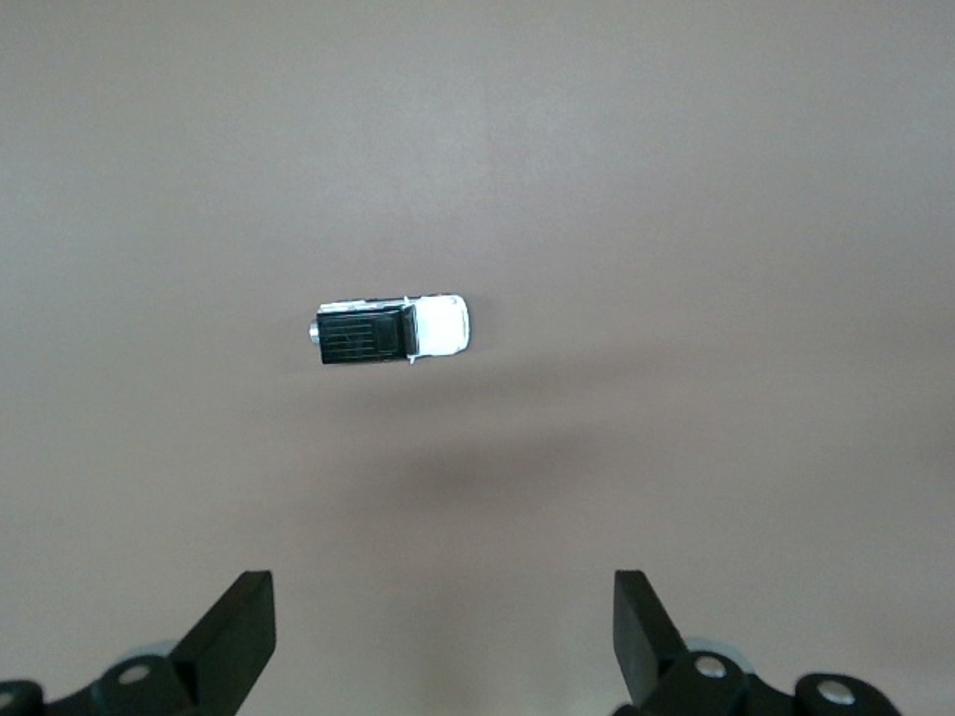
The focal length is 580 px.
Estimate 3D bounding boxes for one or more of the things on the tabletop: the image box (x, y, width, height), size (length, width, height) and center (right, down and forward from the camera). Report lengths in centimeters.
1. white toy car: [309, 294, 161, 70], [12.6, 5.1, 4.8], [-7.0, -2.6, 48.9] cm

